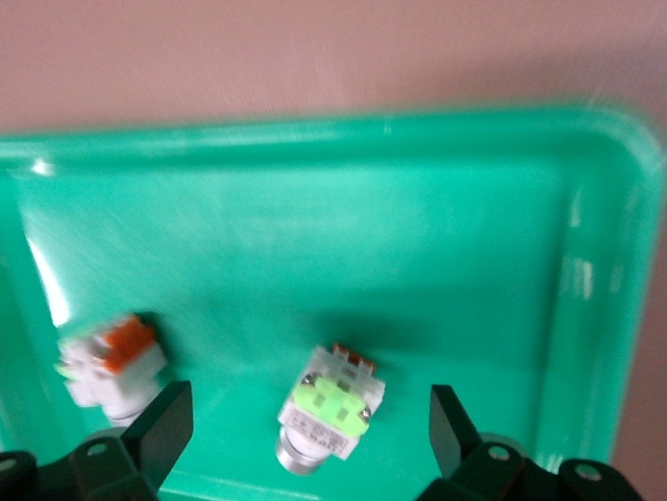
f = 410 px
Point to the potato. Potato not found.
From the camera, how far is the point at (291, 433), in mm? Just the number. 192
